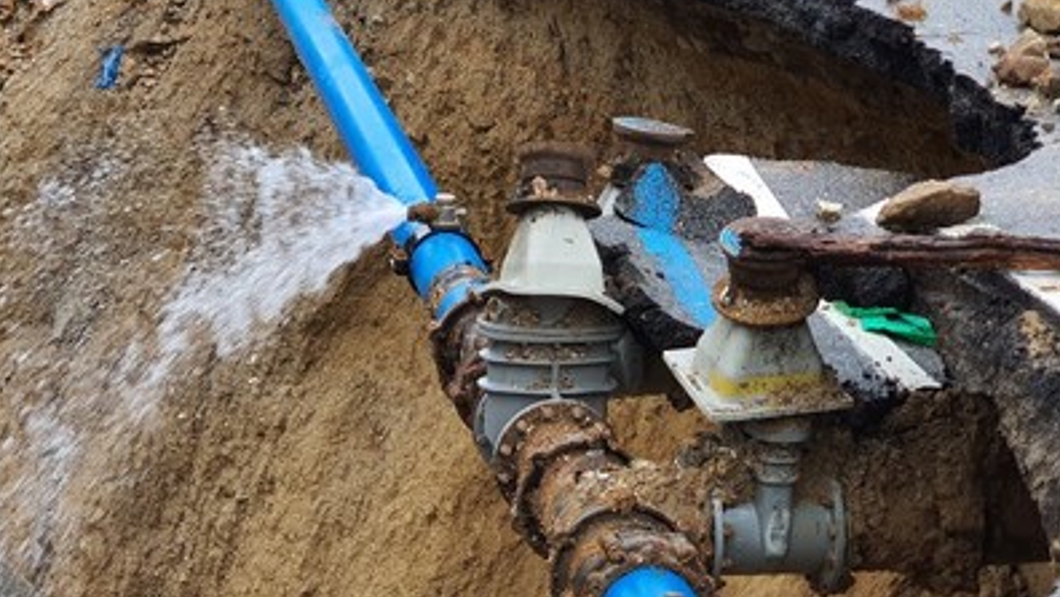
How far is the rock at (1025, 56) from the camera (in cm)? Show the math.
Edges: (992, 66), (1050, 66)
True span ≈ 13.9 cm
Span in the image = 1050 - 992 = 58 px
Focal length ≈ 1890 px
Distance = focal length * true span / span in the image = 1890 * 13.9 / 58 = 452.9 cm
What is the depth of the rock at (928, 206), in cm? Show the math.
Edges: (878, 209), (980, 209)
True span ≈ 19.9 cm
Span in the image = 980 - 878 = 102 px
Distance = focal length * true span / span in the image = 1890 * 19.9 / 102 = 368.7 cm
